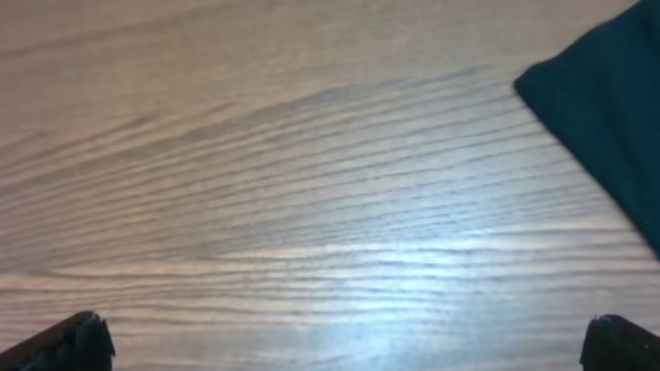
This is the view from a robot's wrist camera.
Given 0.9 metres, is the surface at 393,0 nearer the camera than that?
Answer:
Yes.
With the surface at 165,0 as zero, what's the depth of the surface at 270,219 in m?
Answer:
-0.077 metres.
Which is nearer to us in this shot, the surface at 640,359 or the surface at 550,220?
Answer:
The surface at 640,359.
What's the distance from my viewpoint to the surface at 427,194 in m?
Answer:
0.348 metres.
